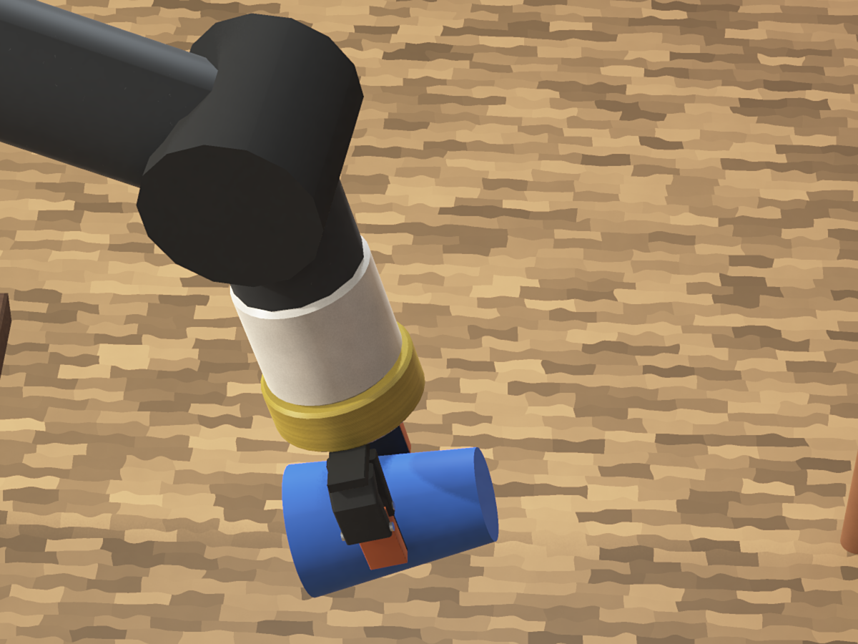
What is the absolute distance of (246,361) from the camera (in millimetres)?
2572

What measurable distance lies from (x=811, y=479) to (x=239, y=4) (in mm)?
872

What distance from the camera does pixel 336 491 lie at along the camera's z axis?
1311 millimetres

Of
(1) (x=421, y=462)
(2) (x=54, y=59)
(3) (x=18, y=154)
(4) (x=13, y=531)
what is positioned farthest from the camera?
(3) (x=18, y=154)

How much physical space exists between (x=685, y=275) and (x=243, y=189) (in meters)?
1.493

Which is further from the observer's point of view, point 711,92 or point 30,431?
point 711,92

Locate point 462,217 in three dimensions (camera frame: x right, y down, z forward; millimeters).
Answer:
(33, -104, 2717)

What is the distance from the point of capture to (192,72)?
4.031 ft

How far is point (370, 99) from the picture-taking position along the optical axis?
9.318 ft

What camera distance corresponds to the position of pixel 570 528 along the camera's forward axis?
2.436 meters

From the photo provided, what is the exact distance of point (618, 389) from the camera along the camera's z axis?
2556mm

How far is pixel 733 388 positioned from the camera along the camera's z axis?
2.560m

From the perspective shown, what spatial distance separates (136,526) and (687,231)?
0.649m

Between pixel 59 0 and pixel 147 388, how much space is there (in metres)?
0.588

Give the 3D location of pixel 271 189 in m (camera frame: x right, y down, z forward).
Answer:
(-0.070, -0.059, 1.207)

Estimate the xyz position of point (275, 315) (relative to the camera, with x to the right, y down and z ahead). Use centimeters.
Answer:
(-7.2, -0.3, 127.5)

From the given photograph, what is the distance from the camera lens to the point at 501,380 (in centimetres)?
256.2

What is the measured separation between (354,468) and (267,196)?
16.3 cm

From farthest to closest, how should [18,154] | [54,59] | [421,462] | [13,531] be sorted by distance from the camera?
1. [18,154]
2. [13,531]
3. [421,462]
4. [54,59]

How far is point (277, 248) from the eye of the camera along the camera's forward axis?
48.50 inches

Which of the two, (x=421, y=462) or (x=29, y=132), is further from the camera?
(x=421, y=462)

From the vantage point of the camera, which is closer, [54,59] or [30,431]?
[54,59]
